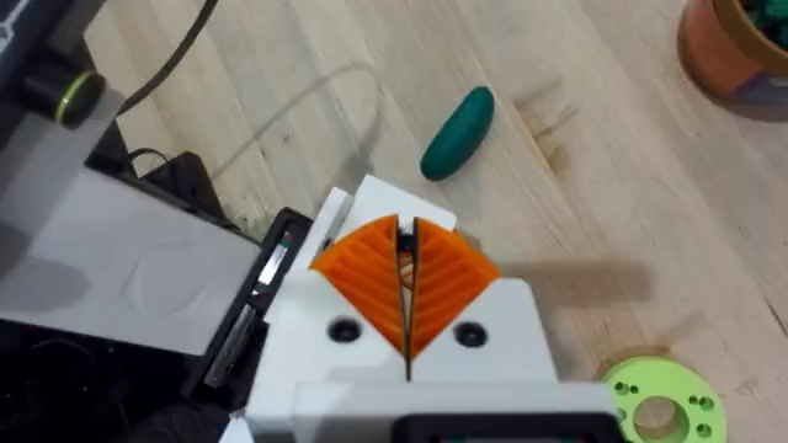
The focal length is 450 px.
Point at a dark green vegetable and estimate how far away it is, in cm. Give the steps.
Location: (458, 139)
Edges: (428, 179), (491, 94)
Span in pixels = √((491 − 428)² + (179 − 94)²) = 106 px
Actual span ≈ 8.9 cm
Distance = focal length × actual span / span in pixels = 450 × 8.9 / 106 = 37.8 cm
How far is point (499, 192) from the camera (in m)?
0.390
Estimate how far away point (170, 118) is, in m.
0.458
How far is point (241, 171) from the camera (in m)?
0.437
